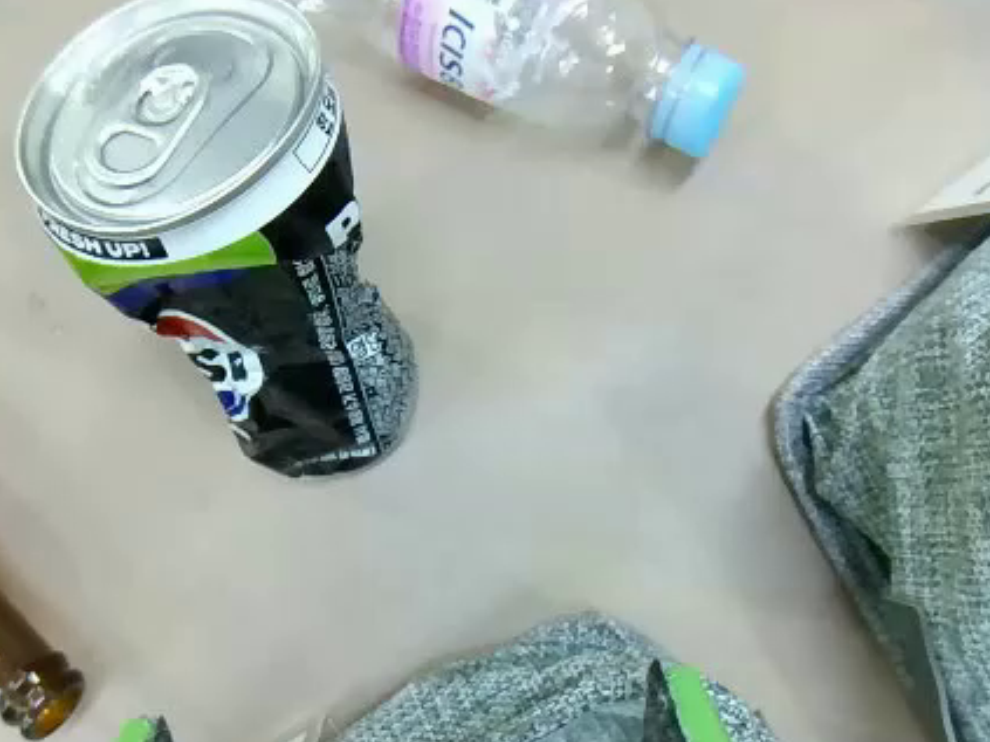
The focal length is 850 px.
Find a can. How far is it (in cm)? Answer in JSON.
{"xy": [181, 134], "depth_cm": 12.2}
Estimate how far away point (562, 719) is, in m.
0.161
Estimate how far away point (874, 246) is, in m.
0.230
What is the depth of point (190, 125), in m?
0.122
